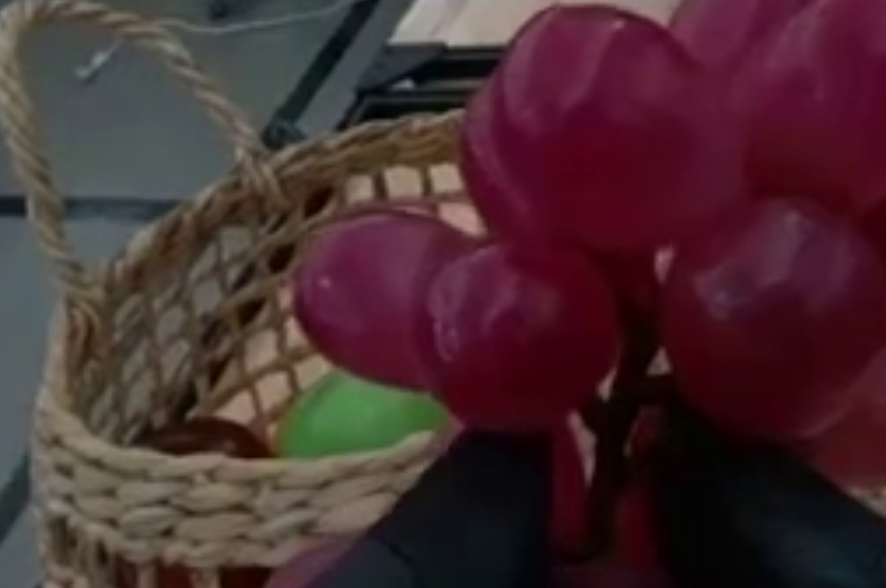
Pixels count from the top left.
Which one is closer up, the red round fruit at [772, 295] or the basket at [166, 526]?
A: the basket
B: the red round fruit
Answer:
B
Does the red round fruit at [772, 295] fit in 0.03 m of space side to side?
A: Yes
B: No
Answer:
A
